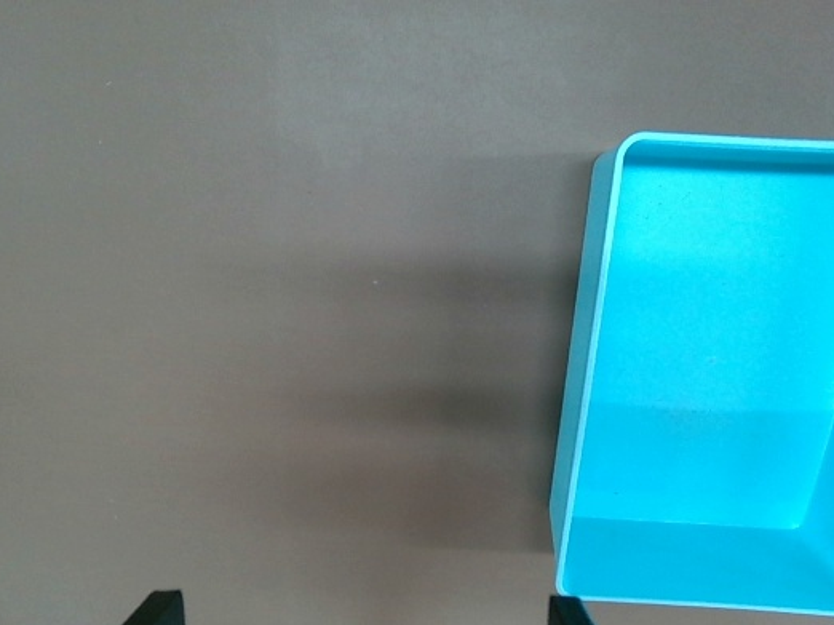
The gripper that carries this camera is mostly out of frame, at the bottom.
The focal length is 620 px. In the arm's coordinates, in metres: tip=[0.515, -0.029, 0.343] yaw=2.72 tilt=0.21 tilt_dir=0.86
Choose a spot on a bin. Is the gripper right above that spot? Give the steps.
Bin: at (577, 414)
Spot straight below the gripper: (421, 324)
Gap right in the image ~ 0.108 m
Gap up in the image ~ -0.043 m
Image right, in the arm's axes = (cos(yaw), sin(yaw)) = (cos(2.72), sin(2.72)) = (-0.912, 0.409)
Image up, in the arm's axes = (-sin(yaw), cos(yaw)) = (-0.409, -0.912)
Move = gap right * image right + gap up * image up = 0.108 * (-0.912, 0.409) + (-0.043) * (-0.409, -0.912) = (-0.081, 0.083) m
Target = tip + move = (0.515, -0.029) + (-0.081, 0.083) = (0.434, 0.054) m
Distance to move = sqrt((-0.081)**2 + 0.083**2) = 0.116 m
Lined up (within 0.02 m)? 0.116 >= 0.02, so no
